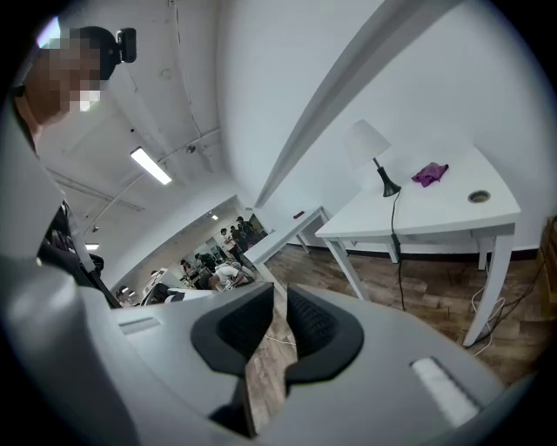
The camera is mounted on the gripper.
[INFO] distance camera to pixel <317, 266>: 1.8 metres
[INFO] pixel <242, 153>–pixel <231, 143> distance: 0.4 metres
[INFO] pixel <257, 101> distance from viewpoint: 1.0 metres
